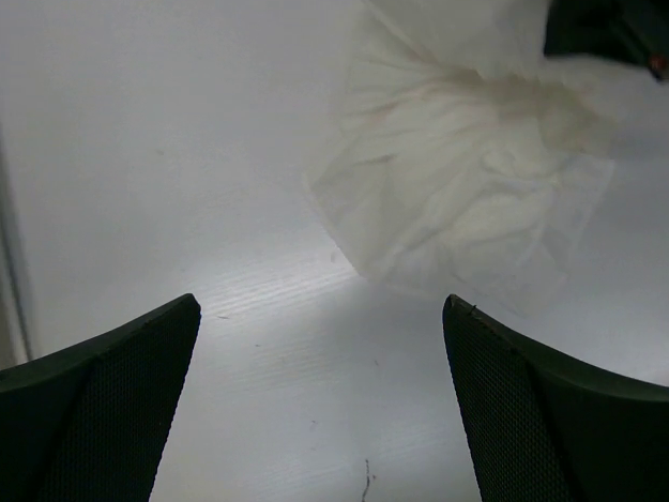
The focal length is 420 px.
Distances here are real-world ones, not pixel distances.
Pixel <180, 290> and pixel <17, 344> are 17 centimeters apart.
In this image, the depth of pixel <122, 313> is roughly 39 centimeters.
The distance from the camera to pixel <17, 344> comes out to 40 centimeters.
